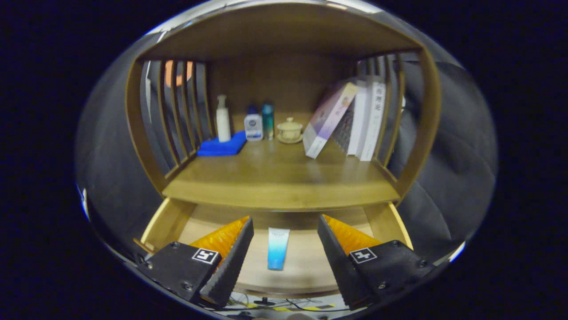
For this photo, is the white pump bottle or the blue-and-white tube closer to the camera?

the blue-and-white tube

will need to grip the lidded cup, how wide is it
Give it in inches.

3.1 inches

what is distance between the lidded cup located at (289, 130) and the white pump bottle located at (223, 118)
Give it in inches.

9.5 inches

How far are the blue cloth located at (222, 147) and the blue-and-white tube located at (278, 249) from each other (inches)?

13.8 inches

